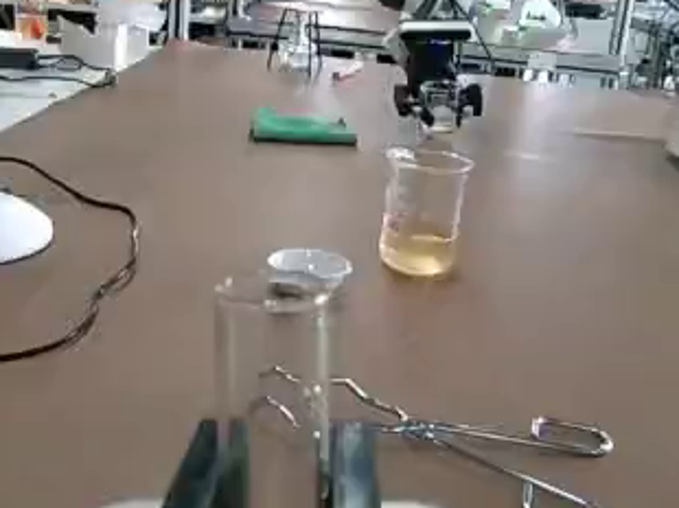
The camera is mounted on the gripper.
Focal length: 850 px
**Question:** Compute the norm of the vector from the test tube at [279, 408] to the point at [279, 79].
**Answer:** ~60.2 in

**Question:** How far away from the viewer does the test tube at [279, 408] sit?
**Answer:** ~5.4 in

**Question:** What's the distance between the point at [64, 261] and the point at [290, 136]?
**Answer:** ~20.2 in

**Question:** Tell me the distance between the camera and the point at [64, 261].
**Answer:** ~27.6 in

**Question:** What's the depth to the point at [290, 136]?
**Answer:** ~45.6 in

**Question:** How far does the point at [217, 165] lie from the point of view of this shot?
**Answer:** ~40.0 in

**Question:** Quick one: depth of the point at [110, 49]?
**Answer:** ~62.9 in

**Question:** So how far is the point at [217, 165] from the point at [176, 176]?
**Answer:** ~2.8 in

